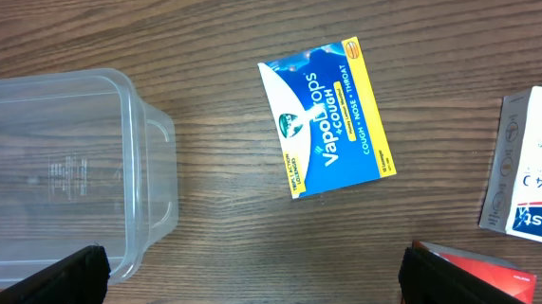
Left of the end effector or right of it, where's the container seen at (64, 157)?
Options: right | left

left

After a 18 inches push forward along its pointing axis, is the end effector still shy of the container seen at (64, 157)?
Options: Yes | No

No

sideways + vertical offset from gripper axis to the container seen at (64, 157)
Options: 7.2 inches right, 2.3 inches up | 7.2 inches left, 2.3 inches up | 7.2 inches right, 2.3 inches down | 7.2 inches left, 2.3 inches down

7.2 inches left, 2.3 inches down

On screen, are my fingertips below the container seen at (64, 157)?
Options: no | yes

yes

